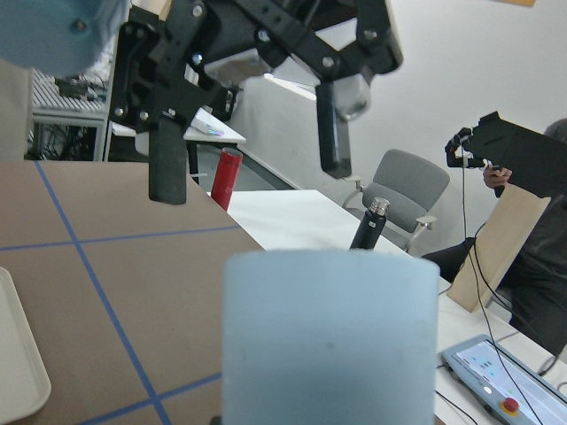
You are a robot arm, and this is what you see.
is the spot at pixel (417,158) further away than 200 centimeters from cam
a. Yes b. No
a.
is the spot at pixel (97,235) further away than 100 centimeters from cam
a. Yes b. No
b.
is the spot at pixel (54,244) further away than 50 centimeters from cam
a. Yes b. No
a.
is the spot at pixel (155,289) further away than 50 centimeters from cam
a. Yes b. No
a.
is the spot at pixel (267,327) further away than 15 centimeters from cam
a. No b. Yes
a.
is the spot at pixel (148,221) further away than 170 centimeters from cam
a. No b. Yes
a.
